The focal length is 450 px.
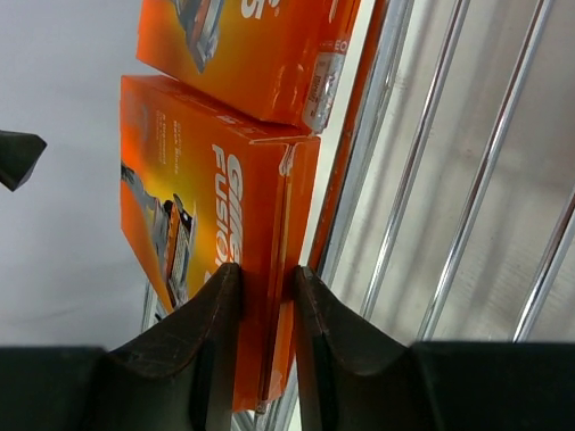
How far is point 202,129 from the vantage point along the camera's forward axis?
0.531ft

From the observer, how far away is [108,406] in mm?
32

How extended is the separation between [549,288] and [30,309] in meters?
0.89

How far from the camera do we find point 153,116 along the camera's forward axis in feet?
0.72

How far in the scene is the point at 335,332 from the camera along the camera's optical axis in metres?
0.09

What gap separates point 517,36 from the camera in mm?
293

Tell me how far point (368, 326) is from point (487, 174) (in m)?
0.26

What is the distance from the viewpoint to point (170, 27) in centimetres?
21.4

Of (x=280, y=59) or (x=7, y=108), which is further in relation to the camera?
(x=7, y=108)

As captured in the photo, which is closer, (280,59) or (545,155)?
(280,59)

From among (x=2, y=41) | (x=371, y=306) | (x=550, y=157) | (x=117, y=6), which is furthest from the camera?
(x=117, y=6)

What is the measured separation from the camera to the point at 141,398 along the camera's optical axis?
31 mm

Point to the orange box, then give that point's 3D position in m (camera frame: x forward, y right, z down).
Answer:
(197, 221), at (0.172, -0.035, 0.002)

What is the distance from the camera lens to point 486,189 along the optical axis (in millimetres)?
311

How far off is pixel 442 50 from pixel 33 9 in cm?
61.8

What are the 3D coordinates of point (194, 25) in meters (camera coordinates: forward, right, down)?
(0.190, -0.040, -0.082)

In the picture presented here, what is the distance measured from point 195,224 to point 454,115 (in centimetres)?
23.6

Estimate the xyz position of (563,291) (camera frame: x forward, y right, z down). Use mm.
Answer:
(269, 162, 45)
